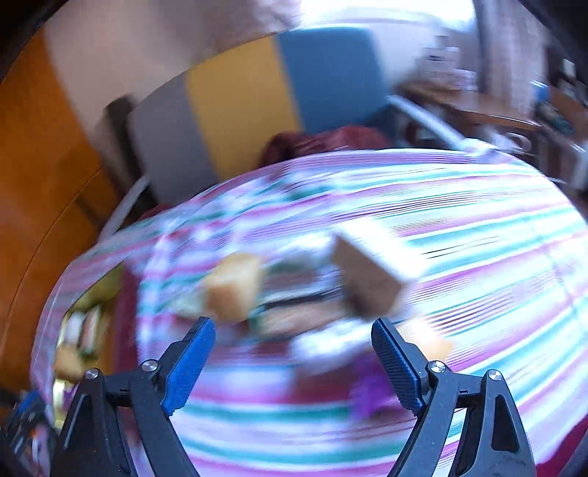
[request] Tell me how far into the scene pixel (230, 272) sits, measured from the camera.
[reply] Maybe 22.3 cm.
[request] Determine the distance from pixel (322, 192) to pixel (131, 279).
[reply] That's roughly 34.2 cm.
[request] Estimate the distance between the camera and pixel (419, 192).
[reply] It's 30.5 cm away.
[request] Tell me which of pixel (322, 192) and pixel (276, 273) sits nearer to the lens.
[reply] Pixel (276, 273), it seems.
